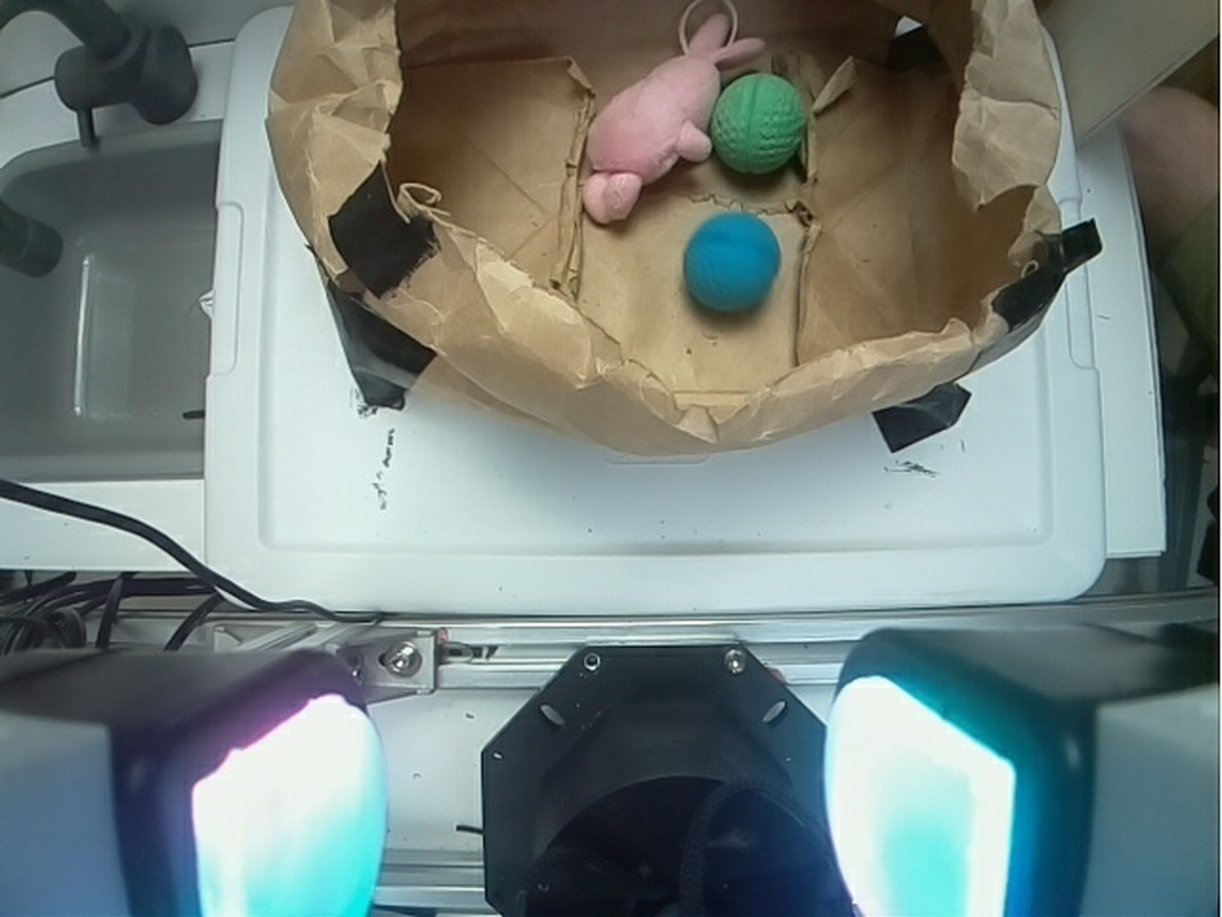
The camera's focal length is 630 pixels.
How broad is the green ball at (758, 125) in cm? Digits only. 4.1
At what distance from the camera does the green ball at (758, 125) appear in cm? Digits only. 25.4
